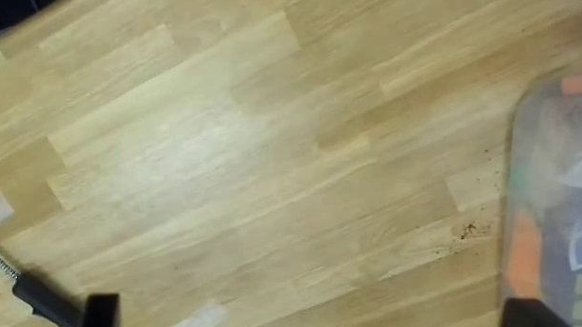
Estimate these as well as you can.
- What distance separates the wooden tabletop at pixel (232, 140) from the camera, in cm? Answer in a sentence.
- Looking through the camera, the wooden tabletop at pixel (232, 140) is about 46.1 centimeters away.
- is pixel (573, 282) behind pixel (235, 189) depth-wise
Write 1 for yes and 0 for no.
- 0
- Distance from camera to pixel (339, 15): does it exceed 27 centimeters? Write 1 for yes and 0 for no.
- 1
